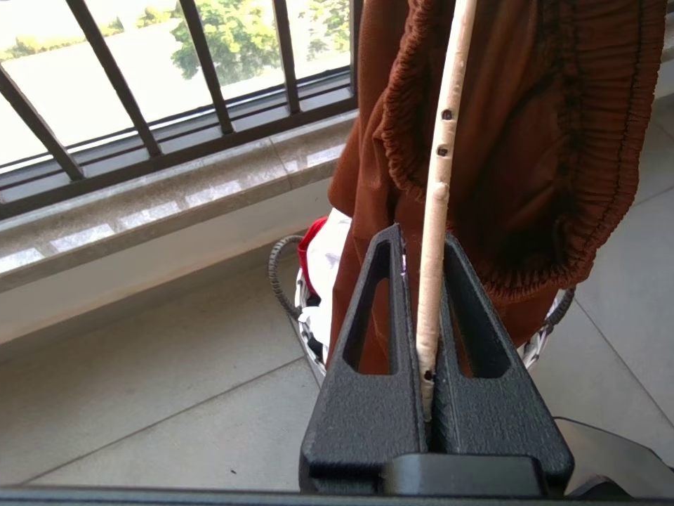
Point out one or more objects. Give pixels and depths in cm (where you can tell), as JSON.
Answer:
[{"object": "floor", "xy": [133, 393], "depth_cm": 94.9}, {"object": "garment", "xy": [540, 140]}, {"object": "hanger", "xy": [437, 196]}]

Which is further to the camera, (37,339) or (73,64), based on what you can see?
(37,339)

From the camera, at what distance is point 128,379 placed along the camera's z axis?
3.158 feet

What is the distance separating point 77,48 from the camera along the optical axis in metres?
0.648

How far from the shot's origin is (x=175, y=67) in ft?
2.414

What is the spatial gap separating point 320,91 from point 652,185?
0.945 m

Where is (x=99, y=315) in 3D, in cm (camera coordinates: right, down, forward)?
(-49.4, 13.2, 99.0)

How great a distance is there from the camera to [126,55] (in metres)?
0.688

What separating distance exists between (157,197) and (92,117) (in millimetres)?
164

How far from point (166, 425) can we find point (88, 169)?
1.646 ft

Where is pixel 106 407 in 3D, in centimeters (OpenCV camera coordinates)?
(-45.6, 30.8, 93.6)

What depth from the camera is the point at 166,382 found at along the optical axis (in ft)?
3.148

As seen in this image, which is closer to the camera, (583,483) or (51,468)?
(583,483)

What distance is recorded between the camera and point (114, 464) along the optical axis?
0.888 m

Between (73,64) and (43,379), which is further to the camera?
(43,379)

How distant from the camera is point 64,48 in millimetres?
641

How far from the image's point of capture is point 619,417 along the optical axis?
2.934ft

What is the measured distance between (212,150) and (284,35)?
9.58 inches
